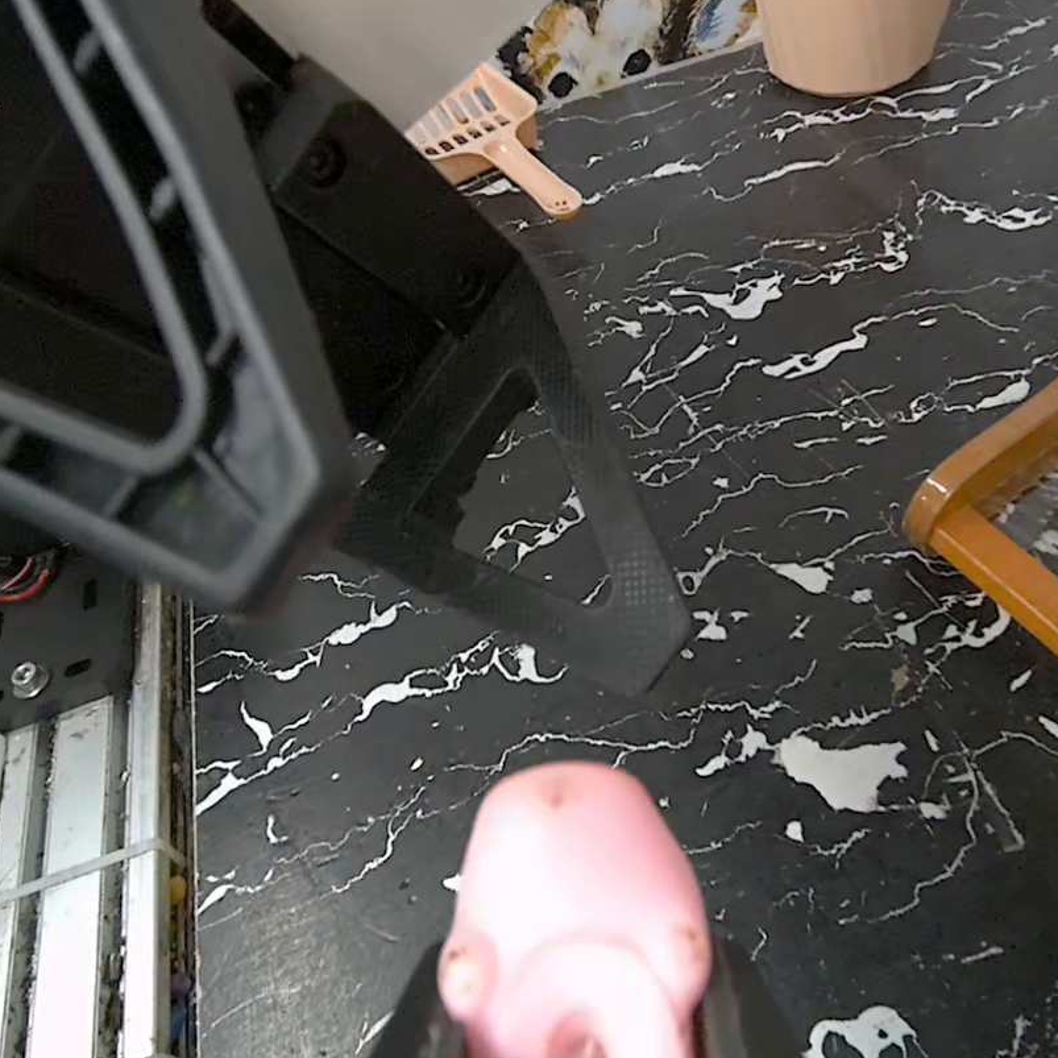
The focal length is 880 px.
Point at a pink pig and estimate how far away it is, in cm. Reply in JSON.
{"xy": [577, 954], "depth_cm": 7.9}
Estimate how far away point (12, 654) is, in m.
0.361
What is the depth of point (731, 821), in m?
0.291
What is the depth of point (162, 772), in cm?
33.2
